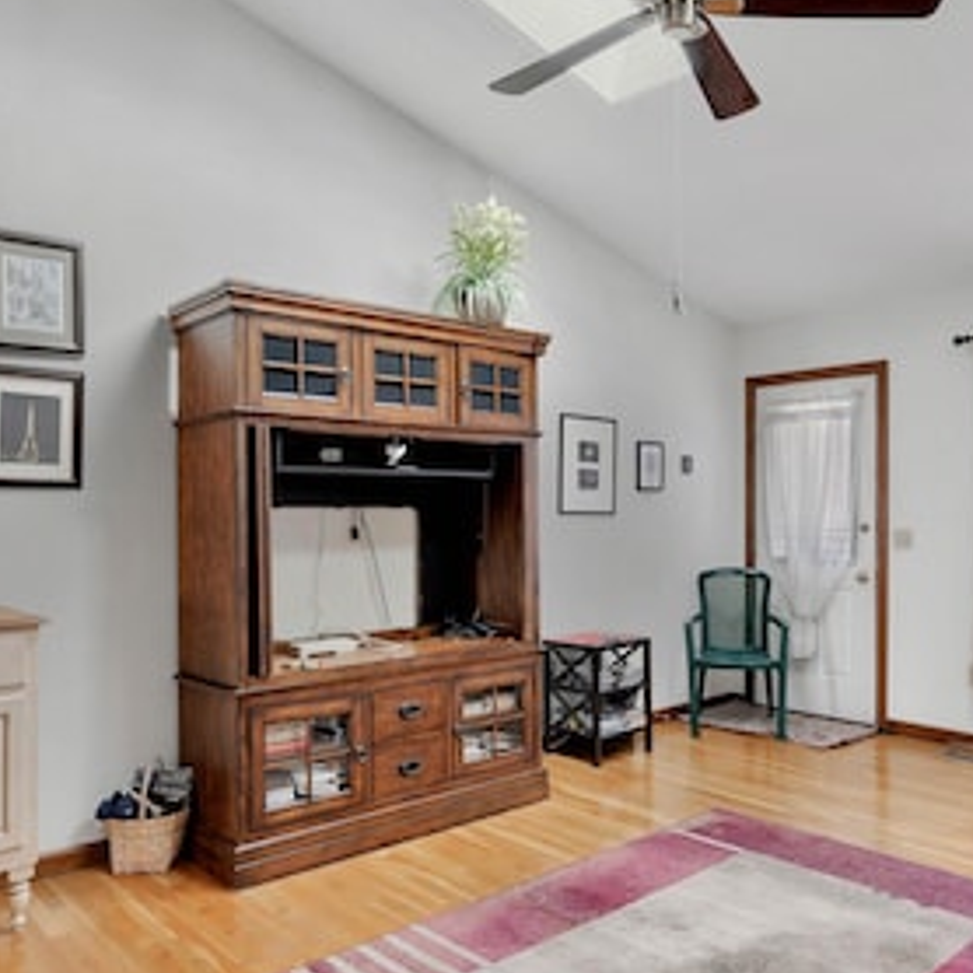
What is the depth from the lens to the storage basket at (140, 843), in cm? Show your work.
Edges: (102, 826), (186, 826)
Physical size across the line of sight ≈ 29.3 cm
Size in the image = 186 - 102 = 84 px
Focal length ≈ 940 px
Distance = focal length * physical size / size in the image = 940 * 29.3 / 84 = 327.9 cm
